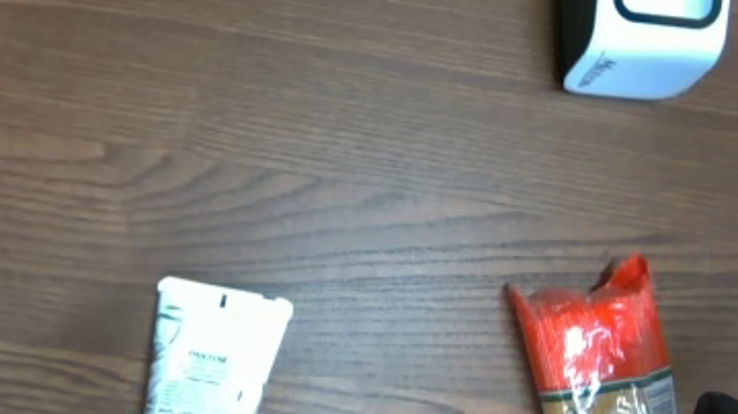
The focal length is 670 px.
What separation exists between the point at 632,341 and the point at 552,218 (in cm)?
9.0

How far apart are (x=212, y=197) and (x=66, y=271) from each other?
9.4 cm

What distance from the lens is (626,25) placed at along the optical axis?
0.415 m

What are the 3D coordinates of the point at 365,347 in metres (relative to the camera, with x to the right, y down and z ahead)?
(-0.003, 0.083, 0.398)

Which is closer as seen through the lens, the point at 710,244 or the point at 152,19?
the point at 152,19

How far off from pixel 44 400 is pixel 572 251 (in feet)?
1.086

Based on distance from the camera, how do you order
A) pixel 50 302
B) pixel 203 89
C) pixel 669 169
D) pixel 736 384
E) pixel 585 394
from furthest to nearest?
pixel 669 169 > pixel 736 384 > pixel 203 89 > pixel 585 394 > pixel 50 302

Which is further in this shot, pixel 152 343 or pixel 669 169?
pixel 669 169

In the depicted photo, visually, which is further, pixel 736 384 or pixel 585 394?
pixel 736 384

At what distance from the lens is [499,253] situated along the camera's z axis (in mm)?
431

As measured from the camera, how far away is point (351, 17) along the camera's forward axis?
45.0 centimetres

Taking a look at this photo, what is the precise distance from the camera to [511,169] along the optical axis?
44.7 cm

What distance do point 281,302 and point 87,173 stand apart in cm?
14.0

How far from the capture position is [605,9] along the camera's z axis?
16.29 inches

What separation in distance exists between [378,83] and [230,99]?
0.098m

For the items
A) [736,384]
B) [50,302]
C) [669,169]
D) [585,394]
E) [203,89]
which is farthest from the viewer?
[669,169]

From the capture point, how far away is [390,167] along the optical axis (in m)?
0.429

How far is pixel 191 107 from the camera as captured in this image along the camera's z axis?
412 millimetres

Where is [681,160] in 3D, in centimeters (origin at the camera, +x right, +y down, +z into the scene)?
(21.6, -3.2, 47.6)

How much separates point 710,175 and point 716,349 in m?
0.120

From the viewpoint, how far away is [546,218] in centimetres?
44.4

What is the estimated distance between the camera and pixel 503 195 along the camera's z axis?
17.36 inches

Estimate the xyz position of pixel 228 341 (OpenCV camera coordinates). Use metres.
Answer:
(-0.078, 0.074, 0.364)
